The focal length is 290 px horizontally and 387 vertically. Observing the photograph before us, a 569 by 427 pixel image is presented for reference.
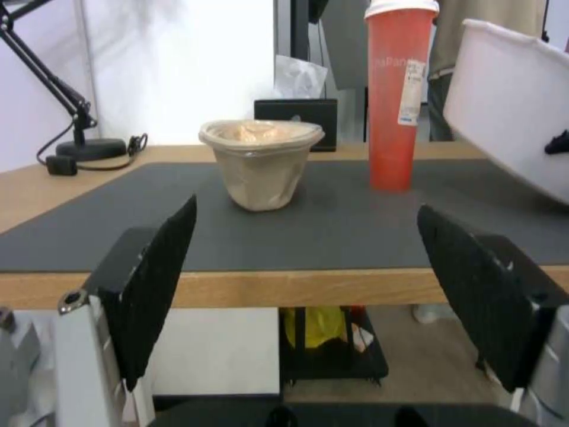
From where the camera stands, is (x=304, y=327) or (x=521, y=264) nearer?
(x=521, y=264)

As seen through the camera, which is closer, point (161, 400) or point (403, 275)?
point (403, 275)

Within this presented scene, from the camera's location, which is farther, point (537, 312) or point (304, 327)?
point (304, 327)

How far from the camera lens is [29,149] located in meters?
0.842

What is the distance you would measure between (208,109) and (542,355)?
34.28 inches

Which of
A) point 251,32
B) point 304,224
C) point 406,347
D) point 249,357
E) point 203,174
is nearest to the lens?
point 304,224

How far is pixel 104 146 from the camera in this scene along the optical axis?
66.9 cm

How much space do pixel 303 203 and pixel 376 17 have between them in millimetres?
196

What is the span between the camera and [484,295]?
0.291ft

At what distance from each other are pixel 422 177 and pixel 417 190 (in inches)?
2.82

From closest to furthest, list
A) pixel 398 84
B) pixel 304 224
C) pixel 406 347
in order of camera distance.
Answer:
pixel 304 224
pixel 398 84
pixel 406 347

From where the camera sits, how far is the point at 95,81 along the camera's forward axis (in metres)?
0.838

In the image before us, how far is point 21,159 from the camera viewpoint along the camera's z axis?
2.780 feet

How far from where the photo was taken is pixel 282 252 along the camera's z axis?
0.876 ft

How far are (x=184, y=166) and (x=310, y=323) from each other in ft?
2.828

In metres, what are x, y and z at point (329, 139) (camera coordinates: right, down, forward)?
(0.113, -0.142, 0.721)

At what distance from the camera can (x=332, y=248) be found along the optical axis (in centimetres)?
27.2

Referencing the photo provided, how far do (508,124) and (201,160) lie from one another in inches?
21.20

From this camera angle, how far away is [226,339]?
42.00 inches

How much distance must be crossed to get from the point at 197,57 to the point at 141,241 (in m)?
0.830

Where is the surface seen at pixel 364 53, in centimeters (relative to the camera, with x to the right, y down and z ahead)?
(49.8, -75.1, 178.5)

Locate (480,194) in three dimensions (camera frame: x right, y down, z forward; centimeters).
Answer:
(27.1, -2.2, 39.6)

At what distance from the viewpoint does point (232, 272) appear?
0.795 ft
